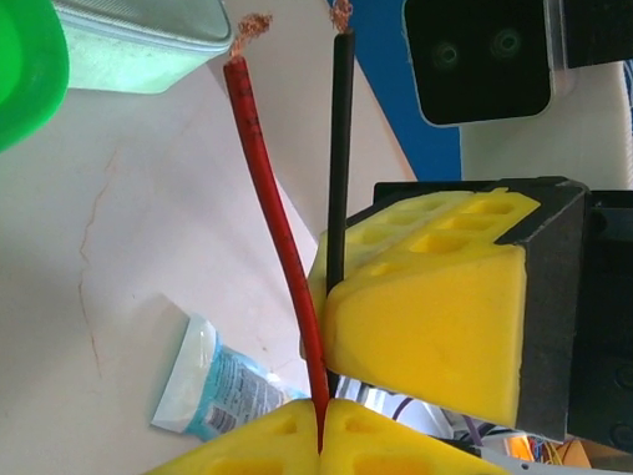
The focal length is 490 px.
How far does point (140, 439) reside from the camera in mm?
329

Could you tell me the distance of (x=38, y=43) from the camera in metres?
0.247

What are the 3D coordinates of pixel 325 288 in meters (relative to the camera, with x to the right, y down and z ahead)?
(0.002, 0.009, 0.090)

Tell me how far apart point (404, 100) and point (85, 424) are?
456 millimetres

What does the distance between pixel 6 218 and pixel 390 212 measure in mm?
275

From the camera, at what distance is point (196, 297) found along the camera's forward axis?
414 millimetres

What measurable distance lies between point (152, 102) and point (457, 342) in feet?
1.376

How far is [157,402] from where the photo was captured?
13.74 inches

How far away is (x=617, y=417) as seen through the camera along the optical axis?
120 millimetres

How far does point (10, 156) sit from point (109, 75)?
9.7 centimetres

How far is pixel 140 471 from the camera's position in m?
0.322

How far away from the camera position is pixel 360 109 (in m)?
0.590

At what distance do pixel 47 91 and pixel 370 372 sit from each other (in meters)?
0.230

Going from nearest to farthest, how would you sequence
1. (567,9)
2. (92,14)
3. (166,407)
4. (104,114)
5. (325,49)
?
(567,9)
(92,14)
(166,407)
(104,114)
(325,49)

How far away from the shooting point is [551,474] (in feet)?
1.254

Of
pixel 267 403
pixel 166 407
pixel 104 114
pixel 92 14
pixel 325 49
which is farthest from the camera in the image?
pixel 325 49

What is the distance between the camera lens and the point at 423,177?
0.611 meters

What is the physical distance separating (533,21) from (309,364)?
107mm

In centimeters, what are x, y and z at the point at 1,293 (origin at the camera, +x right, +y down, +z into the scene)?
(-18.6, 3.3, 28.5)

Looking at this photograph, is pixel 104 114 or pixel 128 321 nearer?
pixel 128 321

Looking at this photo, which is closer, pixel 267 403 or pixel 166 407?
pixel 166 407

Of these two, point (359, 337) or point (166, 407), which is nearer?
point (359, 337)

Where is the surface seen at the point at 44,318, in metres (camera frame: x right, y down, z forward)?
(-0.170, 0.051, 0.301)
